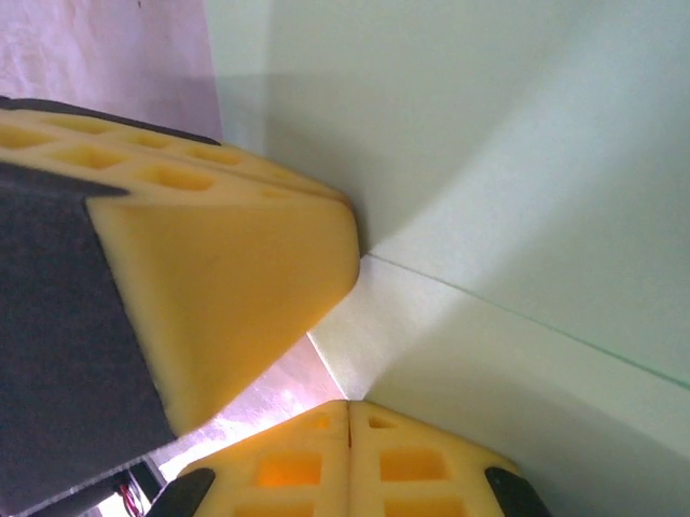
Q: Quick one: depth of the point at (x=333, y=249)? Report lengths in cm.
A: 6.9 centimetres
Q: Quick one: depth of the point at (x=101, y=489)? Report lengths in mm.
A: 333 millimetres
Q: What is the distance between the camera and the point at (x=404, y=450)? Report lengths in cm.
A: 7.0 centimetres
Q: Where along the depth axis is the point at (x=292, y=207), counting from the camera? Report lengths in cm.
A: 6.2 centimetres
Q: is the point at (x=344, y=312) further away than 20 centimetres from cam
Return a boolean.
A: false
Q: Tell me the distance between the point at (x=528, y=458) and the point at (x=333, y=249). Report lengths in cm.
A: 4.4 centimetres
